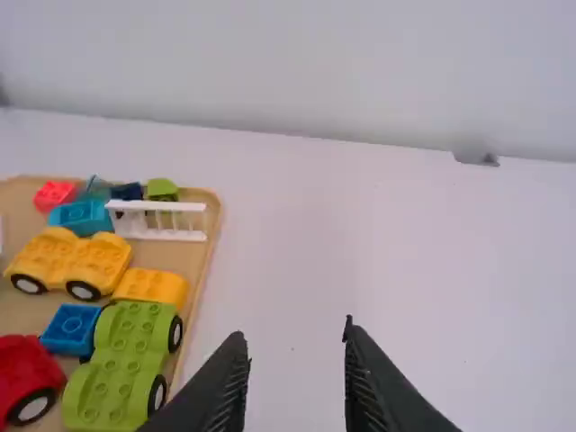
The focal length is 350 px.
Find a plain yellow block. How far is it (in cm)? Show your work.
Position in the image: (151, 286)
Edges: (121, 281), (187, 293)
Span in pixels = sqrt((187 - 121)^2 + (293 - 281)^2) = 67 px
True span ≈ 5.8 cm
Distance = focal length * true span / span in pixels = 350 * 5.8 / 67 = 30.3 cm
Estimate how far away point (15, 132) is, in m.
0.503
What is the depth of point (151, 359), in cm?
25.8
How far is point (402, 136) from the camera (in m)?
0.566
